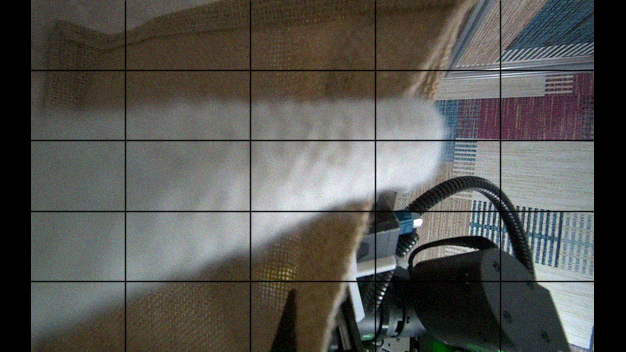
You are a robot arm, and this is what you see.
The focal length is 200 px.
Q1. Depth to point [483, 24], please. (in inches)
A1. 19.5 inches

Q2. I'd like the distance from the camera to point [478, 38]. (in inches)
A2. 21.2 inches

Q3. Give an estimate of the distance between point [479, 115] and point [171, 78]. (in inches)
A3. 35.7 inches

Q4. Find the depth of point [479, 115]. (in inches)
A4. 27.3 inches

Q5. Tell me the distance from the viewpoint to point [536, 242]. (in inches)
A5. 24.4 inches

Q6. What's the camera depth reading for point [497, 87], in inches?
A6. 26.4 inches

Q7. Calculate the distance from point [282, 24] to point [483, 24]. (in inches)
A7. 26.1 inches

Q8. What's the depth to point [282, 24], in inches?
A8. 4.1 inches

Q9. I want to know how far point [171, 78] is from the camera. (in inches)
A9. 5.3 inches

